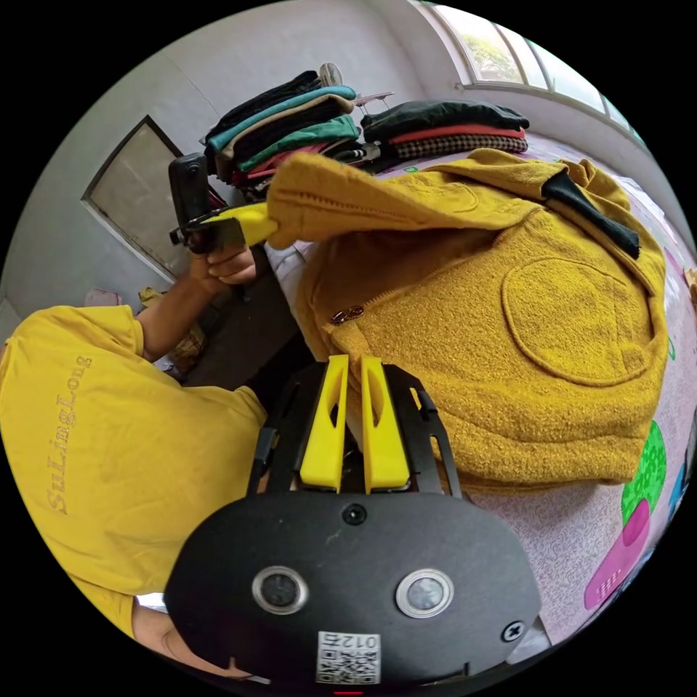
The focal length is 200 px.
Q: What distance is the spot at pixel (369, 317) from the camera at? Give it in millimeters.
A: The depth is 208 mm.
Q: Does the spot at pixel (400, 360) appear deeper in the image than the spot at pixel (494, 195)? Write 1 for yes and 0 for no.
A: 0
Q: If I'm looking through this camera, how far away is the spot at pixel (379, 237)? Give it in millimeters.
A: 269 mm or so.
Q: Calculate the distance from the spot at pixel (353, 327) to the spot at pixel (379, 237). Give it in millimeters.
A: Estimated: 159 mm.
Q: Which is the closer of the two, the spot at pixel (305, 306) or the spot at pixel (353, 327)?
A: It's the spot at pixel (353, 327).
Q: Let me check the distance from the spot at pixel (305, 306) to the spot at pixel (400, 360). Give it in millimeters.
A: 133 mm or so.
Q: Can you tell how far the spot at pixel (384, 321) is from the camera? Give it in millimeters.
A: It's about 201 mm away.
